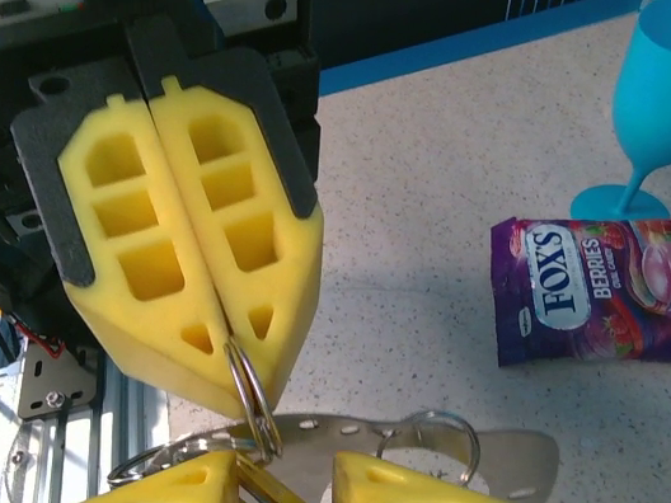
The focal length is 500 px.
Pushing a blind up over this picture from the bottom, which disappears first: the blue cup or the purple candy packet located at <585, 290>? Format: JSON -> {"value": "the purple candy packet"}
Would the blue cup be on the left or right hand side of a person facing the camera head-on? Format: JSON -> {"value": "left"}
Suppose the image is mirrored so that its top and bottom trade places. Is the blue cup then on the right or left side? Format: JSON -> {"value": "right"}
Which side should I shove the purple candy packet located at <585, 290> from, right or left, so it slides out of the frame across the closer side edge? Format: JSON -> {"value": "left"}
If you crop this photo a little at a time from the top edge, which of the blue cup or the purple candy packet located at <585, 290> gets cut off first? Format: JSON -> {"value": "the blue cup"}
